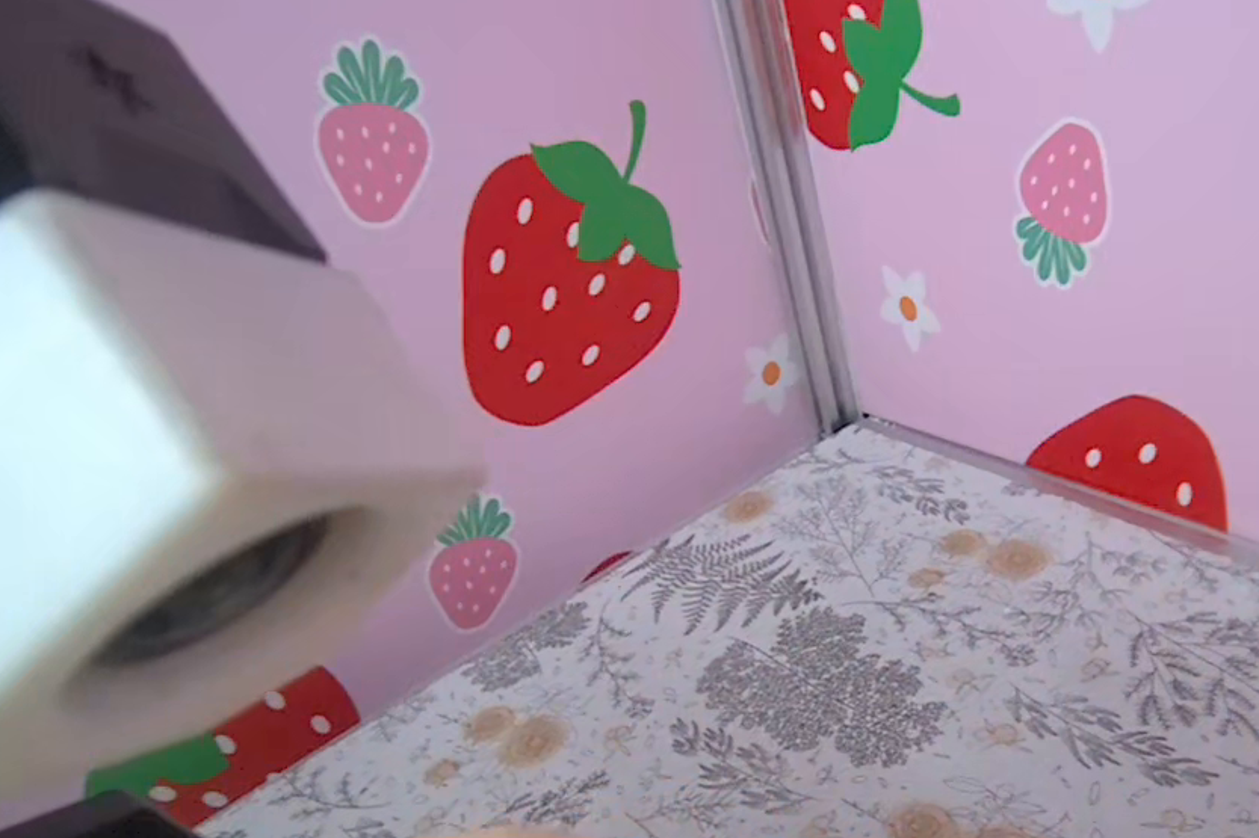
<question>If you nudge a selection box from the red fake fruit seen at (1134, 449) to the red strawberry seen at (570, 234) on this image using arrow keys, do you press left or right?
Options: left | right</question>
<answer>left</answer>
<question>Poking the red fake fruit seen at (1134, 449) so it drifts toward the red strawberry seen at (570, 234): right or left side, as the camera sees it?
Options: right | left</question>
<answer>right</answer>
